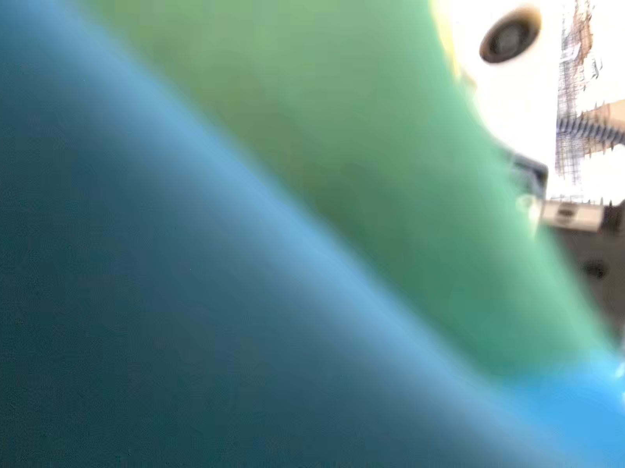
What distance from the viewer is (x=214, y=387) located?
0.037 meters

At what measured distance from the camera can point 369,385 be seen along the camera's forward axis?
50 millimetres

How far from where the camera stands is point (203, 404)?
3.6 cm

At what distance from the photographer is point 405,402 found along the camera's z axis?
2.07 inches

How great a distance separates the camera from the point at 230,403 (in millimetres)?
37

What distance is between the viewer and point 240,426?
3.7cm

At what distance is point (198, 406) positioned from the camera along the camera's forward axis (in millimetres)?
36
